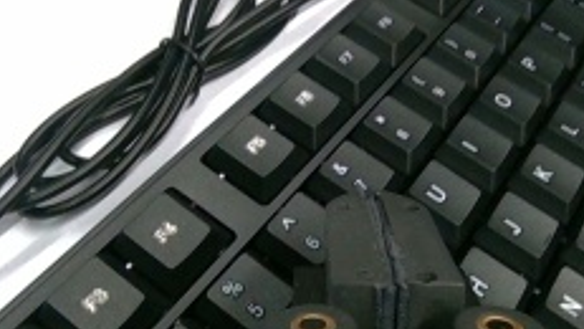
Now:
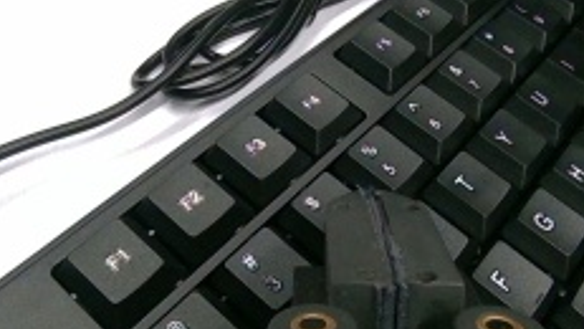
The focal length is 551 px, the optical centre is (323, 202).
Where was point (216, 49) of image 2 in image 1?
[77, 150]
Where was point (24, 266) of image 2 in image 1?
out of view
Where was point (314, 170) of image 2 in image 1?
[172, 316]
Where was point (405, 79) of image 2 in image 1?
[286, 182]
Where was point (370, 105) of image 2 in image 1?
[242, 220]
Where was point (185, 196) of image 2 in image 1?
out of view
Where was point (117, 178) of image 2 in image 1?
out of view
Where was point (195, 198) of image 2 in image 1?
out of view
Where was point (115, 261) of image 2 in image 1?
out of view
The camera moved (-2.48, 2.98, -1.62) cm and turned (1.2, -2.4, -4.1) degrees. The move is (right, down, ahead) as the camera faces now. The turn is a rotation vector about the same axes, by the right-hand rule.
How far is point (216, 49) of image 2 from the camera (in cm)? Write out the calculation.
Same point in image 1: (77, 150)
Lens distortion: small
With the camera's turn undone = (77, 150) rotated by (-1.2, 2.4, 4.1) degrees = (108, 146)
Parallax in x = 108 - 216 = -108 px
Pixels from centre = 108 - 323 = -215 px
Depth = (focal length × move right - pixels from centre × move ahead) / parallax = (551 × (-2.48) - (-215) × (-1.62)) / (-108) = (-1366.48 - 348.3) / (-108) = -1714.78 / (-108) = 15.9 cm
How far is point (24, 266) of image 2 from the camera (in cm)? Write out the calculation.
Same point in image 1: out of view, so can't triangulate
Depth ≈ 10.4 cm
